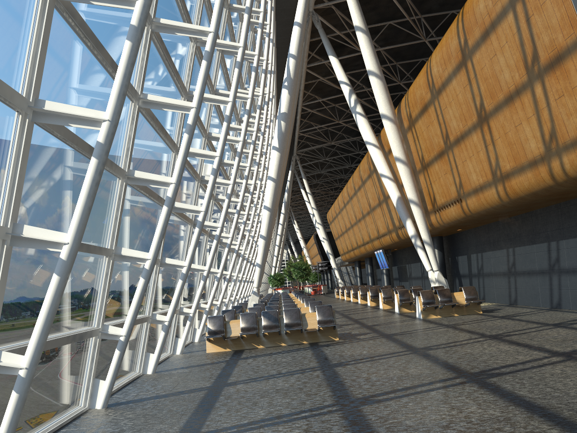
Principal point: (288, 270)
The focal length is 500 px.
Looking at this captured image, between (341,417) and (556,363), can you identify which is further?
(556,363)

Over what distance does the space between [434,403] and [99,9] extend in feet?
19.0

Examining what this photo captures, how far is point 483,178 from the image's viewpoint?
46.8 ft

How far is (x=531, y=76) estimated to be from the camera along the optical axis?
417 inches

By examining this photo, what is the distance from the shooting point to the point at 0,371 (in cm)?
432

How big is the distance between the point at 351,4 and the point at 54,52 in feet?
52.6

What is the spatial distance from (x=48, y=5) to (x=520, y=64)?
984 cm

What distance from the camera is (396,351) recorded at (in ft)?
31.3

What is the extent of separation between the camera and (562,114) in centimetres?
1004

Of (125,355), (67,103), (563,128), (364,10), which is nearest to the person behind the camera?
(67,103)

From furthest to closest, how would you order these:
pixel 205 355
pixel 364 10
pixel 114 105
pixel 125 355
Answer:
pixel 364 10, pixel 205 355, pixel 125 355, pixel 114 105

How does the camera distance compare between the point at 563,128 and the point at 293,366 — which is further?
the point at 563,128

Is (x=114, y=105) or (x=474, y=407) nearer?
(x=114, y=105)

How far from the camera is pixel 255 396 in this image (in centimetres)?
679

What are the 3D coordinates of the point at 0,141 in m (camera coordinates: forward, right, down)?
(4.11, -2.39, -1.07)

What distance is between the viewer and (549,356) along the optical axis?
7.63m

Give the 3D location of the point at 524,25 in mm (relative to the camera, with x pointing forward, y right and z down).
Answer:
(10204, 4855, -5026)

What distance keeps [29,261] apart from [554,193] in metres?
11.5

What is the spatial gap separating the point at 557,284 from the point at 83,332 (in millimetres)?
13300

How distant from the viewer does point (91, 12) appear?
536 cm

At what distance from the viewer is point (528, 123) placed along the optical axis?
11.2m

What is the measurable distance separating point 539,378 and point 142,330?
6.79 metres

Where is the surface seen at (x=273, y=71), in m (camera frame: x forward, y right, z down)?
(20.75, -0.65, -8.29)
